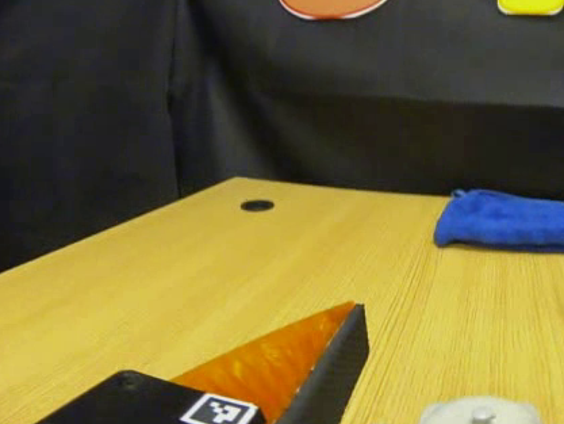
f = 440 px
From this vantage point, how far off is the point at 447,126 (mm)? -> About 647 millimeters.
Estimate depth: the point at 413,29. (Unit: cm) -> About 63.2 centimeters.
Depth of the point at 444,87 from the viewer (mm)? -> About 626 millimeters.
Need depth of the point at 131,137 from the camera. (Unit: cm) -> About 88.2 centimeters.
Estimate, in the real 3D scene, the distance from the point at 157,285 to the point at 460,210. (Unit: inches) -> About 15.8 inches.
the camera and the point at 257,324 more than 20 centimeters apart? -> Yep.
